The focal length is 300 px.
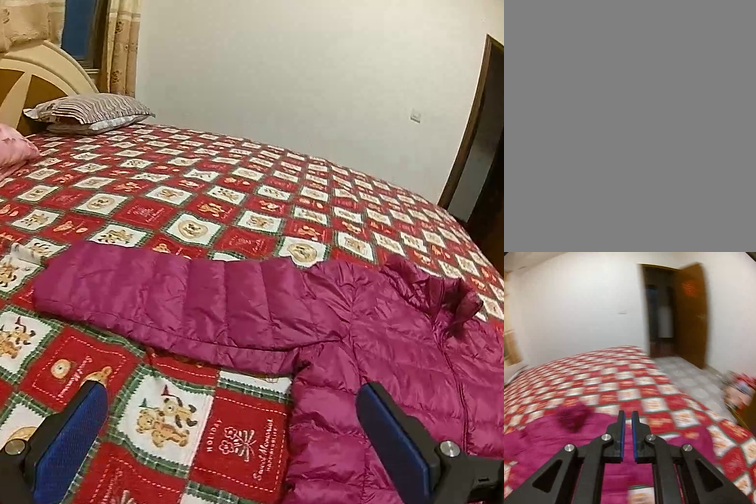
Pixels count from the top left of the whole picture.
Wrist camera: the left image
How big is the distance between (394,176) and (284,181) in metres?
1.527

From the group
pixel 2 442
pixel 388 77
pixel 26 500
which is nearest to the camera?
pixel 26 500

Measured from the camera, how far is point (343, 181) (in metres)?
1.013

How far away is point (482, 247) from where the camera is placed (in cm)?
223.1

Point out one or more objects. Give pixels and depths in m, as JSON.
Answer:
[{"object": "striped pillow", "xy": [91, 111], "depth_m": 0.984}, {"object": "magenta puffer jacket", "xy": [399, 365], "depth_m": 0.289}]

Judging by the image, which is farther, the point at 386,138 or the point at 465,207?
the point at 465,207

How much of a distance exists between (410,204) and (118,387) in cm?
111.3

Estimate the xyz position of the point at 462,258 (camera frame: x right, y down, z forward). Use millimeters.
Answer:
(585, -7, 695)

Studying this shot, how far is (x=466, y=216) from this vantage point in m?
3.283

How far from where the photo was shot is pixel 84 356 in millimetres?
235

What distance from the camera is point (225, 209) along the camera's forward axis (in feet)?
1.902

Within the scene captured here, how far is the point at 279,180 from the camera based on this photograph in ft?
2.638

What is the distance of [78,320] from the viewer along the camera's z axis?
0.263m

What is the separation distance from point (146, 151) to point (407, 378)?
0.896 metres

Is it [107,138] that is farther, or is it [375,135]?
[375,135]

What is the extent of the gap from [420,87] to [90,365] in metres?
2.298

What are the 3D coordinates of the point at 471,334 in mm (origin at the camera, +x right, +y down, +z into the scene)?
(351, 113, 372)

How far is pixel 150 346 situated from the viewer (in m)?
0.267
